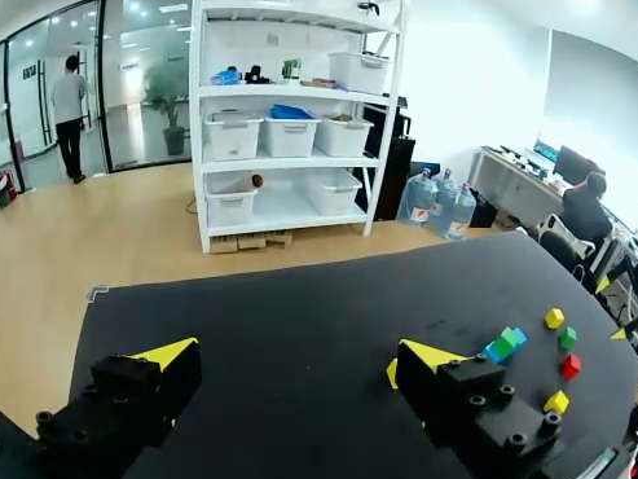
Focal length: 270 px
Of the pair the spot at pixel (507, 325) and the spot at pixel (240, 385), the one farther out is the spot at pixel (507, 325).
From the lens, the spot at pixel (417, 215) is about 84.3 inches away.
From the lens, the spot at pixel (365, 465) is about 8.4 inches away.
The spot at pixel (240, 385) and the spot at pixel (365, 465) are 6.8 inches apart.
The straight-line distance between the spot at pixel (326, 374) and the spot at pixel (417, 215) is 80.0 inches.
